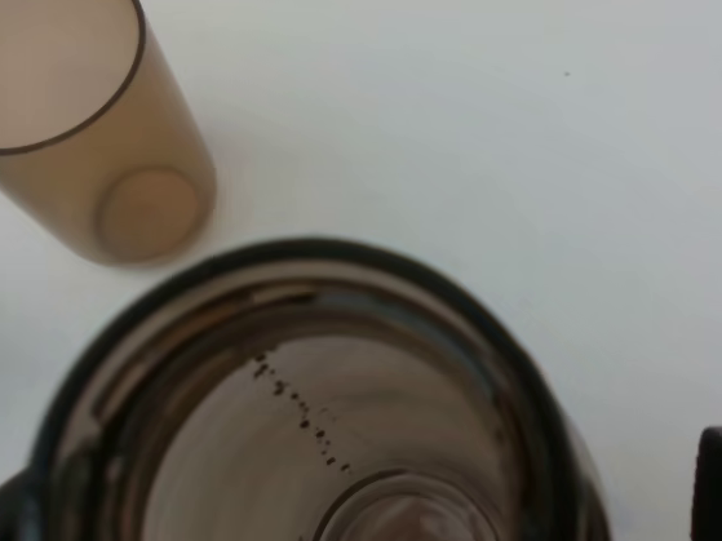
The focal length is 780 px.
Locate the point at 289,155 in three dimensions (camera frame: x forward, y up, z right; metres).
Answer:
(0.330, 0.048, -0.030)

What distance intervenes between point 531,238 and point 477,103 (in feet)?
0.217

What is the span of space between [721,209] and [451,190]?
0.111 meters

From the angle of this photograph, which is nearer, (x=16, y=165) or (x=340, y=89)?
(x=16, y=165)

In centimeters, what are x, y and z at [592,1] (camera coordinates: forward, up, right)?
(36.3, 12.4, 10.6)

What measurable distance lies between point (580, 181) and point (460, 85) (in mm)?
67

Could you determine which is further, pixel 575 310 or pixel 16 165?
pixel 575 310

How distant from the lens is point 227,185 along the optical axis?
0.323 metres

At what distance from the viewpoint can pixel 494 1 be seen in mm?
362

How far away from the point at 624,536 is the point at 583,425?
40mm

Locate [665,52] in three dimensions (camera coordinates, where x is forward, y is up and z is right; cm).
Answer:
(35.2, 9.8, 13.6)

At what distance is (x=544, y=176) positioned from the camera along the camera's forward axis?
0.330 metres

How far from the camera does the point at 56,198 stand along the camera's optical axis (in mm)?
244

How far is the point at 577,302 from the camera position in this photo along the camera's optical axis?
309 mm

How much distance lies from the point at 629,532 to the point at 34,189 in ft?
0.744

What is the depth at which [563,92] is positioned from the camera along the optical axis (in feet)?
1.134

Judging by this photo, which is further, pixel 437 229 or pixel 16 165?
pixel 437 229

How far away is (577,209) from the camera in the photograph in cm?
32.4

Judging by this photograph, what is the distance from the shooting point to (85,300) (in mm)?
313

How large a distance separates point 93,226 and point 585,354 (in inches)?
7.29

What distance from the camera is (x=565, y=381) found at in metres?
0.297
